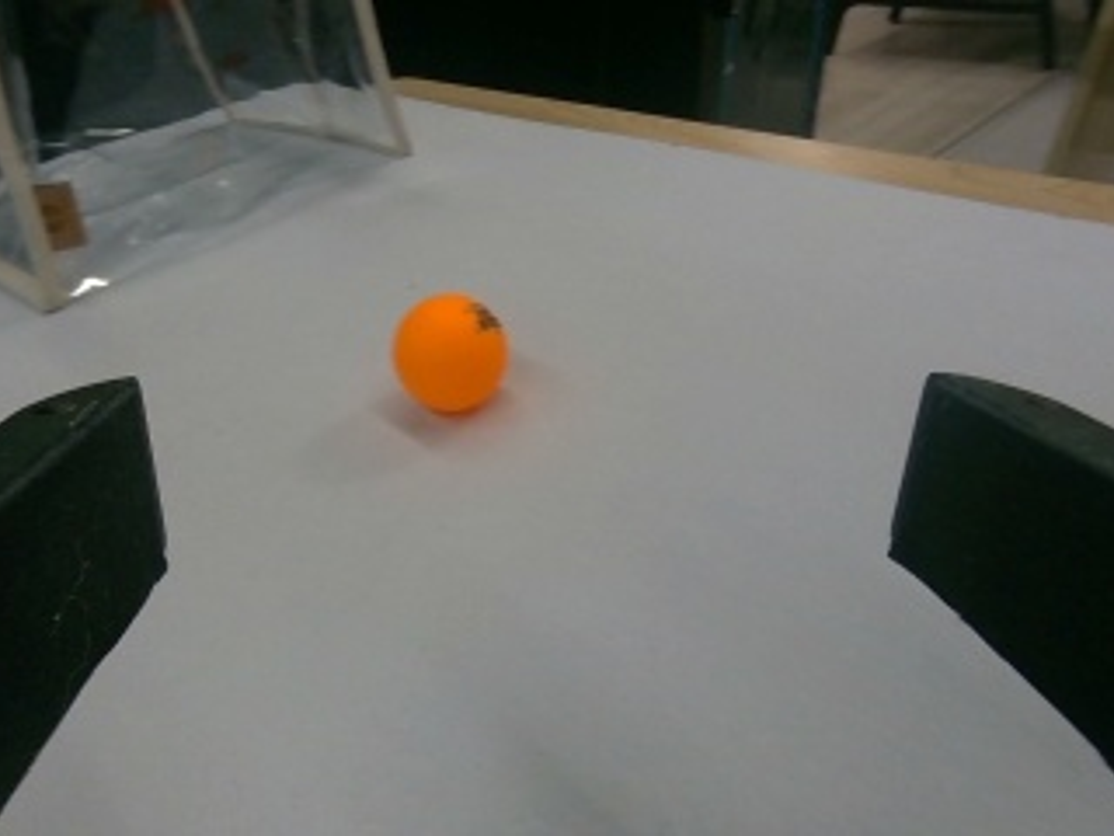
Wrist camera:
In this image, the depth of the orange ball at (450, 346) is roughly 24.7 centimeters.
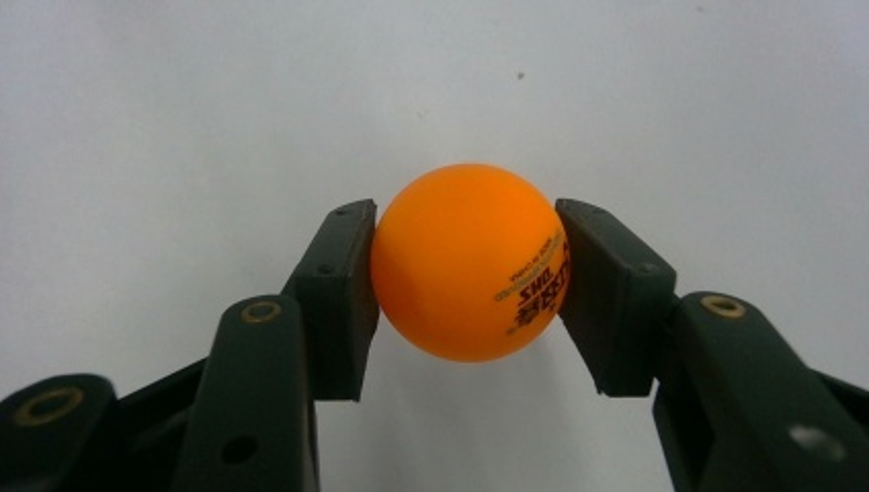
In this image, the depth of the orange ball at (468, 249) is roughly 8.6 centimeters.
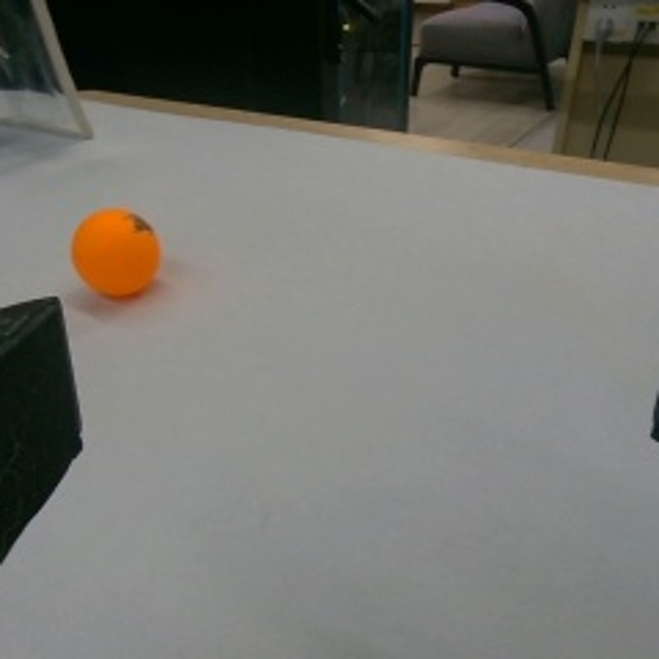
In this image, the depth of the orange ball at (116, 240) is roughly 26.5 centimeters.
